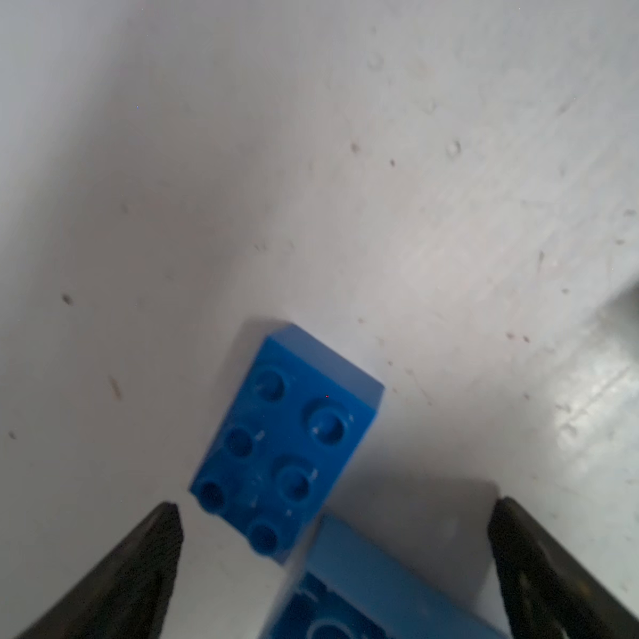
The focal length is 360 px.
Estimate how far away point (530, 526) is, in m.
0.081
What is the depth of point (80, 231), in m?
0.119
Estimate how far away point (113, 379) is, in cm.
12.3
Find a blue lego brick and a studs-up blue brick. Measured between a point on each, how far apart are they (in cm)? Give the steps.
Blue lego brick: pixel (355, 597), depth ~ 8.6 cm
Studs-up blue brick: pixel (298, 418), depth ~ 8.6 cm
Gap in the image plane ~ 4.3 cm
Depth gap = 8.6 - 8.6 = 0.0 cm
Distance = sqrt(gap in the image plane**2 + depth gap**2) = sqrt(4.3**2 + 0.0**2) = 4.3 cm
